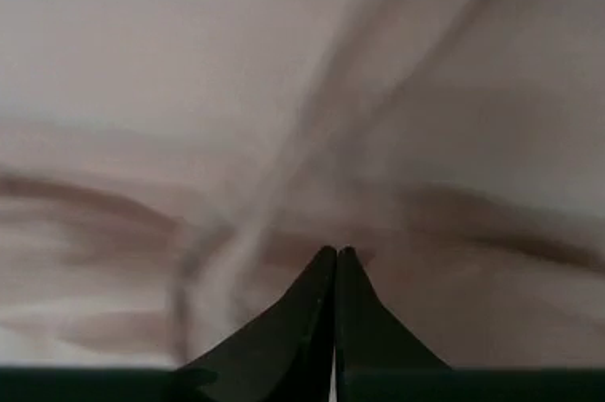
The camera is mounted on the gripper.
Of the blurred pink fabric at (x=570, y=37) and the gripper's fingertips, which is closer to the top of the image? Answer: The blurred pink fabric at (x=570, y=37)
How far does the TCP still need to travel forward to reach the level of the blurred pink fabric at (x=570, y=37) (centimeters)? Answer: Approximately 5 cm
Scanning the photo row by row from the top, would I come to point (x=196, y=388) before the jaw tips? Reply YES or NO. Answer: NO
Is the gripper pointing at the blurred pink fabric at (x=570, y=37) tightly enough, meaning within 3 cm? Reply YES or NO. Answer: NO
